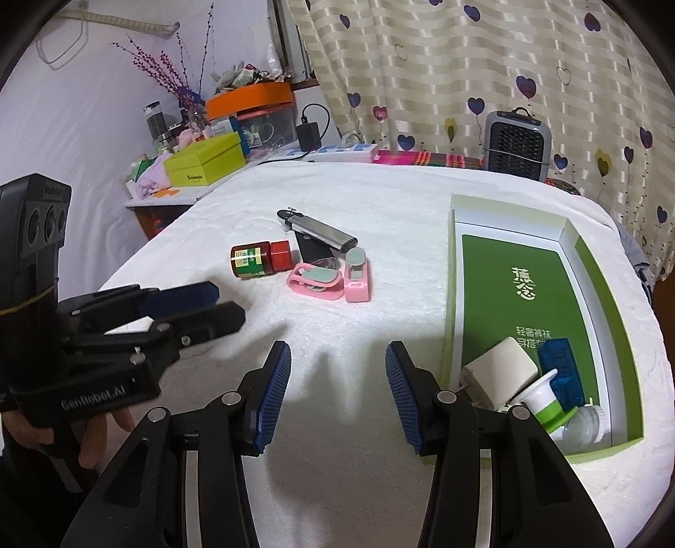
1. what depth is the point at (467,263) at
(in centimeters) Answer in JSON.
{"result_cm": 21.1}
2. Distance, the point at (509,146) to the point at (467,263)? (in centimeters) Answer in JSON.
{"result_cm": 27.1}
3. Estimate how far the point at (302,101) lies from the point at (521,252) in the physical scene. (in centimeters) Answer in JSON.
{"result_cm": 85.4}
4. Range to the point at (326,339)? (in centimeters) Answer in JSON.
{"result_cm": 18.2}
5. Check whether the distance from the camera to the point at (521,252) exceeds 50 centimeters. Answer in JSON.
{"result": false}
